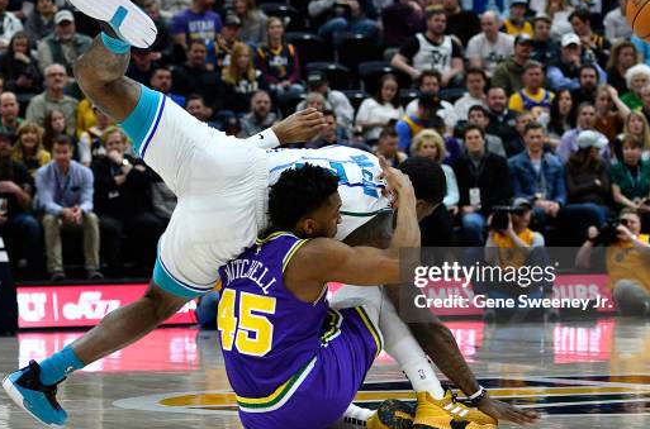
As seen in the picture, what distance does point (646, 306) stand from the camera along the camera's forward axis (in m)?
15.1

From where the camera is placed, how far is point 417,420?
652 centimetres

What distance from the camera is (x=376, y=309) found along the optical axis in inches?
261

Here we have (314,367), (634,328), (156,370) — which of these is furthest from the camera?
(634,328)

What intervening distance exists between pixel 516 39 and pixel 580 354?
836 cm

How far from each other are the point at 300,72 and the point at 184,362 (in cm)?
860

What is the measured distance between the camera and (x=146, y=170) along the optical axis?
585 inches

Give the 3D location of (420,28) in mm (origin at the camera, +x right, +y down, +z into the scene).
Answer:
(1323, -2593, 19188)

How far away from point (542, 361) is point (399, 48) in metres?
9.03

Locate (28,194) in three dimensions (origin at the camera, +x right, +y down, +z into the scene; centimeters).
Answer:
(-307, -21, 1432)

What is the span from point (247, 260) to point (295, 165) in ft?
1.93

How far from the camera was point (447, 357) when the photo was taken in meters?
6.66

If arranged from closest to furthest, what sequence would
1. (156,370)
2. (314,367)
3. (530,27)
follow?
(314,367), (156,370), (530,27)

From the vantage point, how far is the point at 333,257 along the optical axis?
6.16 metres

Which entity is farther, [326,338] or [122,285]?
[122,285]

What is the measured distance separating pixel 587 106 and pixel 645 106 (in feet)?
4.02

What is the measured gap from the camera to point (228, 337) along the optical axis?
6.50 m

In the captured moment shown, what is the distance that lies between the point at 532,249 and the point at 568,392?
23.1ft

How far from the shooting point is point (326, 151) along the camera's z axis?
23.2 ft

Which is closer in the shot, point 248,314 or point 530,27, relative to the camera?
point 248,314

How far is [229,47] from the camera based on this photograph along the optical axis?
17420 mm

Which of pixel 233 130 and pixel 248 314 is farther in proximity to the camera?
pixel 233 130

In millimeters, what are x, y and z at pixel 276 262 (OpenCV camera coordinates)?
(-222, 222, 6367)
